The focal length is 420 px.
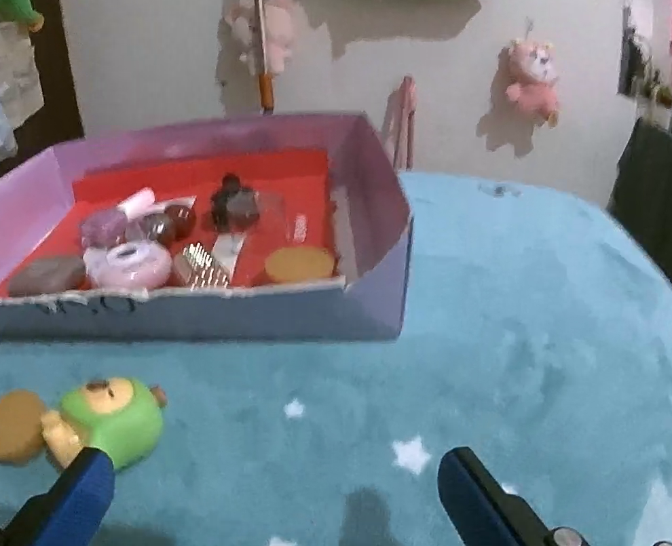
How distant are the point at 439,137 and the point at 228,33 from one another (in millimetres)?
684

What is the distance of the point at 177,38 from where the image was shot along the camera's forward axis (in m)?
1.051

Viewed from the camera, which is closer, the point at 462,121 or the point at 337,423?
the point at 337,423

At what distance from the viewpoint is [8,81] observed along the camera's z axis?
0.774 m

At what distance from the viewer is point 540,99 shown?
99.1 cm

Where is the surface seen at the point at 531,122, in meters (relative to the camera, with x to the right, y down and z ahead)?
(0.607, -0.475, 1.122)

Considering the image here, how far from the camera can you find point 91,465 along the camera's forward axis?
85 mm

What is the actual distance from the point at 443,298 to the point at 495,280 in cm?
4.5

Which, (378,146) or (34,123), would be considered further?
(34,123)

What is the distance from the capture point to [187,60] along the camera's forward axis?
1.094 meters

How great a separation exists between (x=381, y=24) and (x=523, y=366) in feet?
3.645

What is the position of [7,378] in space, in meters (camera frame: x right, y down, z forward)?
(-0.181, 0.053, 0.173)

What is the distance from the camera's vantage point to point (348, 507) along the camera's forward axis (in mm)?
131

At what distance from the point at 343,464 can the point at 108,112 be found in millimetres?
1426

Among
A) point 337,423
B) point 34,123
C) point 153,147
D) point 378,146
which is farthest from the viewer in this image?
point 34,123

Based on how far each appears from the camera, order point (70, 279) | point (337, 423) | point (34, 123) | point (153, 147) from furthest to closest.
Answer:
point (34, 123) > point (153, 147) > point (70, 279) > point (337, 423)

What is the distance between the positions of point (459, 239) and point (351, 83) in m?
0.974

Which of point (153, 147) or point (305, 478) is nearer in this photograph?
point (305, 478)

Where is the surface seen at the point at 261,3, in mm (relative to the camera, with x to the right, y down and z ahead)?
(-159, -710, 905)

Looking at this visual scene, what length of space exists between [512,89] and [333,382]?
3.645 ft

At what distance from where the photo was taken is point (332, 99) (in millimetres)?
1150

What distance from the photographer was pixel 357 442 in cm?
15.6

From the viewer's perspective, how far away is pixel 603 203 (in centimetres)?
122.3
